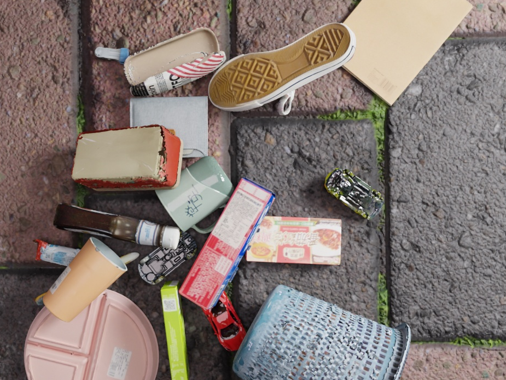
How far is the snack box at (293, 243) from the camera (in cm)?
82.1
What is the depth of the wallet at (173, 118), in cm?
82.7
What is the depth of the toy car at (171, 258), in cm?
82.6
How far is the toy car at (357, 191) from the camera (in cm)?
81.6
